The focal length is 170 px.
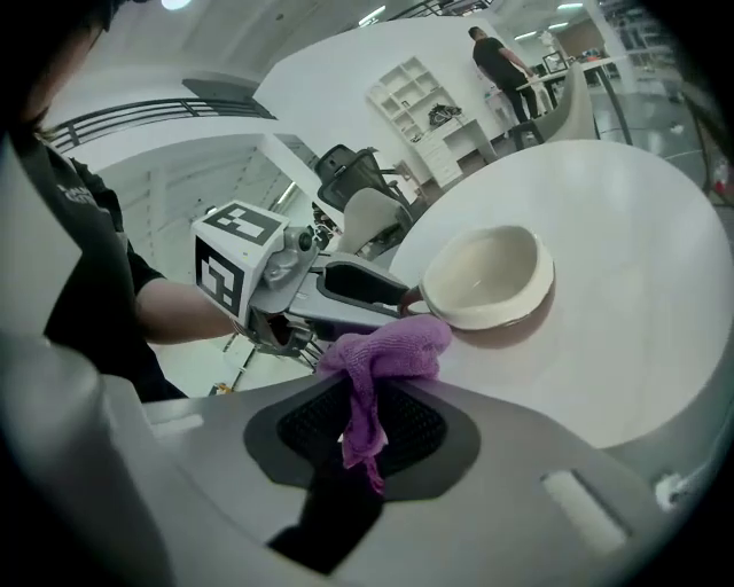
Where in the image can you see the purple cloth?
[384, 349]

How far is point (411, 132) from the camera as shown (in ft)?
7.089

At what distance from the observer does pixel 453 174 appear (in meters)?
2.183
